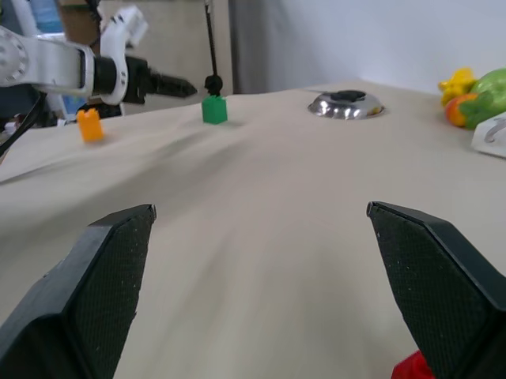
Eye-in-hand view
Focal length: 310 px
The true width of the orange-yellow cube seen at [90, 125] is 1.4 inches.
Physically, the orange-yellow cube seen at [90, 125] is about 2.1 inches in length.
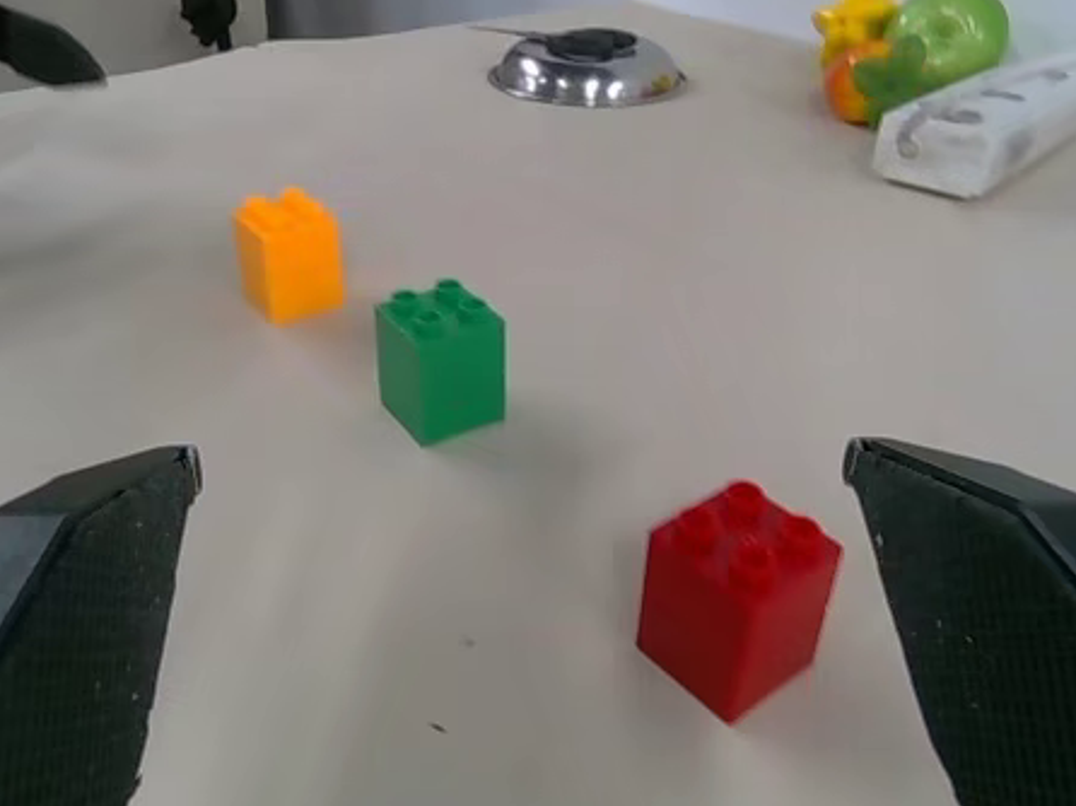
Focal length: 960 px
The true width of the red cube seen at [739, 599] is 2.0 inches.
